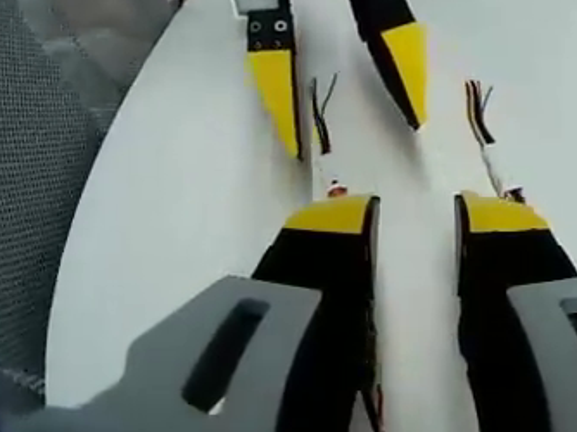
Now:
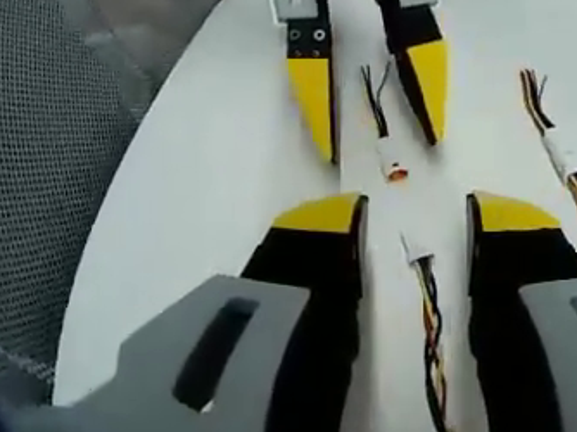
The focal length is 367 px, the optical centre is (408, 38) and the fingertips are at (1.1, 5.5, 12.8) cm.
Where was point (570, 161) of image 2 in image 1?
[507, 178]
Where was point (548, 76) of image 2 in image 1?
[495, 87]
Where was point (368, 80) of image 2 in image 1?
[314, 94]
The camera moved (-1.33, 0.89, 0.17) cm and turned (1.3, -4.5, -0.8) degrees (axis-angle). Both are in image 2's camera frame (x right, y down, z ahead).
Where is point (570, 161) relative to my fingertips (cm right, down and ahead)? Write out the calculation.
In image 1: (507, 178)
Lens distortion: too large to triangulate
Depth ≈ 16.0 cm
Right of the camera ≈ 8.0 cm
Down from the camera ≈ 6.1 cm
From the fingertips = (right, down, depth) − fingertips = (8.0, 6.1, 16.0) − (1.1, 5.5, 12.8) = (6.9, 0.6, 3.2) cm
Between the fingers? no
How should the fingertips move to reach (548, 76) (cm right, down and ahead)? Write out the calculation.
In image 1: (495, 87)
Lens distortion: too large to triangulate
Depth ≈ 23.9 cm
Right of the camera ≈ 9.6 cm
Down from the camera ≈ 2.7 cm
From the fingertips = (right, down, depth) − fingertips = (9.6, 2.7, 23.9) − (1.1, 5.5, 12.8) = (8.5, -2.8, 11.1) cm
Between the fingers? no
